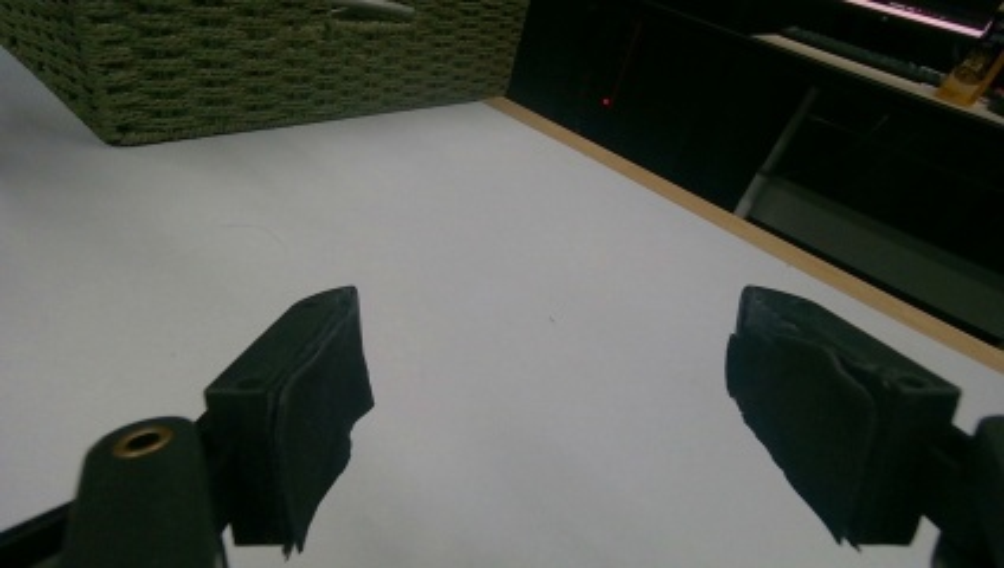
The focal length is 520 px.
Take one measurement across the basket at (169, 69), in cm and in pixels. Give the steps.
Real size ≈ 38.4 cm
Opposite edges: (34, 72), (510, 72)
Apparent size = 510 - 34 = 476 px
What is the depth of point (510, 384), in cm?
23.3
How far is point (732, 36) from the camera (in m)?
1.033
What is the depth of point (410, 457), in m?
0.191
